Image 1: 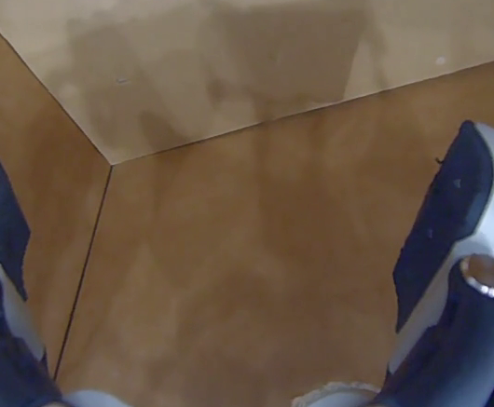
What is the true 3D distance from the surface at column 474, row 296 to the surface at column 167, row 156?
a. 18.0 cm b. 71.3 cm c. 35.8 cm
a
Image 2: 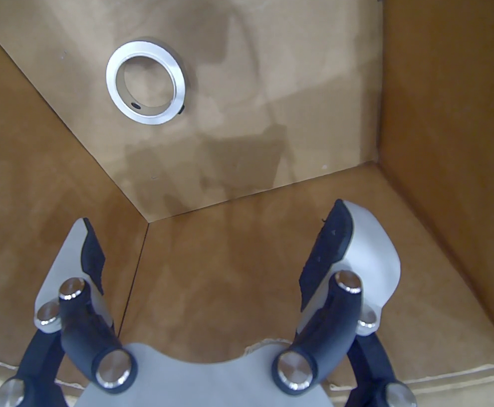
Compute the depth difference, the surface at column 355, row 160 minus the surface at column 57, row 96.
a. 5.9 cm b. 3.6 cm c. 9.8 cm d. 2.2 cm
a
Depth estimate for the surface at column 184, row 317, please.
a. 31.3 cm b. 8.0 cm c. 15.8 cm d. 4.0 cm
c
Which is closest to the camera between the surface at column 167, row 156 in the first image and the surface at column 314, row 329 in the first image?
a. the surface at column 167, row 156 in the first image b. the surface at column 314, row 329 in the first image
b
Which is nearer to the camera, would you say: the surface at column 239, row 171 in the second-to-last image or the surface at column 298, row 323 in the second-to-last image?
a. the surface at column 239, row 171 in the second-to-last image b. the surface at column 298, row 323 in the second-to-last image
b
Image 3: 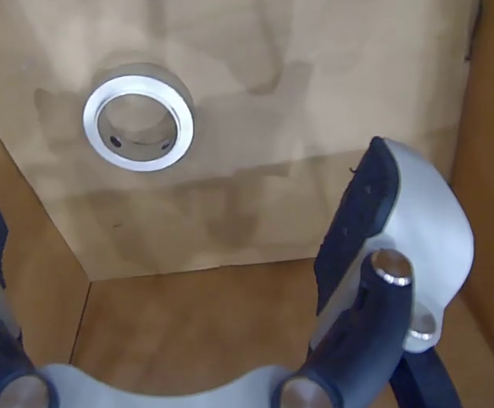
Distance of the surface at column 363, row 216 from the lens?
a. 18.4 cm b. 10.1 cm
b
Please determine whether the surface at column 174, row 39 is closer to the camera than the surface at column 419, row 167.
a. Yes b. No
b
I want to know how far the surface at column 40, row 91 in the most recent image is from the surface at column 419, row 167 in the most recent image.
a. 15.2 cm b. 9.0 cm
a
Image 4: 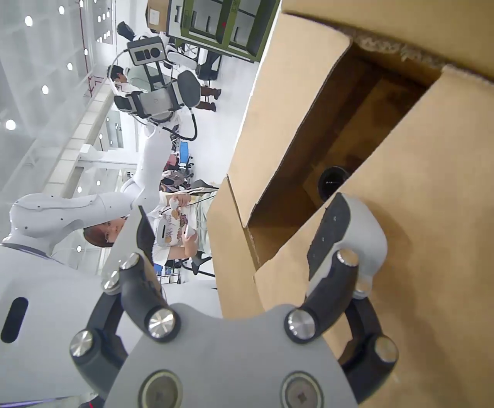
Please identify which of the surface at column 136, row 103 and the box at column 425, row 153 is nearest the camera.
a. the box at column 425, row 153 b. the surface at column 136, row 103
a
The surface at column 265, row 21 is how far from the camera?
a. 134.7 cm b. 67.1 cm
a
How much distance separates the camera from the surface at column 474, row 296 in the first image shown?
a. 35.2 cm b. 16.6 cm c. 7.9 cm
c
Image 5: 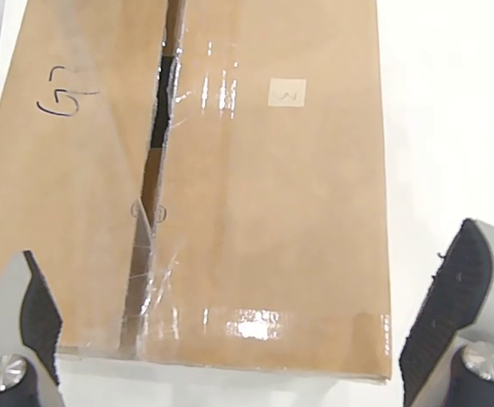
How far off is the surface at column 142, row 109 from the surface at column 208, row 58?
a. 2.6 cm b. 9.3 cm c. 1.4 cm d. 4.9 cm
d
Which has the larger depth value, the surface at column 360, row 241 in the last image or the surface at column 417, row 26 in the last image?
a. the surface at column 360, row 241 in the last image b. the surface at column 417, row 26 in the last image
b
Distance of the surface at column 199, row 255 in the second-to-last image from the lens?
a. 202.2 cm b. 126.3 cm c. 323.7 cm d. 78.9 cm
b
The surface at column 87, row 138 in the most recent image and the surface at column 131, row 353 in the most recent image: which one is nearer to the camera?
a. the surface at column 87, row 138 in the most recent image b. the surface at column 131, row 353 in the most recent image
b
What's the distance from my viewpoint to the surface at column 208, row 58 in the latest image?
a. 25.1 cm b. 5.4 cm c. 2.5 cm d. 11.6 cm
a
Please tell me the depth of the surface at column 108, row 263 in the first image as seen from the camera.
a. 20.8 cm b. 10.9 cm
a
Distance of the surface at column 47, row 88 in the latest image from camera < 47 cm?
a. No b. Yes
b
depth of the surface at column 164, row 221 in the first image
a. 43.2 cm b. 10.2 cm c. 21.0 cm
c
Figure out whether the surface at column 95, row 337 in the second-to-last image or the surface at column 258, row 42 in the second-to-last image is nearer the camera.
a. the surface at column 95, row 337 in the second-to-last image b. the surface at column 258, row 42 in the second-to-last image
a
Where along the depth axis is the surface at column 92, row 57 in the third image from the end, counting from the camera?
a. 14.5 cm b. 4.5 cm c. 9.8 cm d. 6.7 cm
a
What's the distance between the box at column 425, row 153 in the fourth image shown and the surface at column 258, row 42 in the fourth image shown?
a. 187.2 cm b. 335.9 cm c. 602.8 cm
a
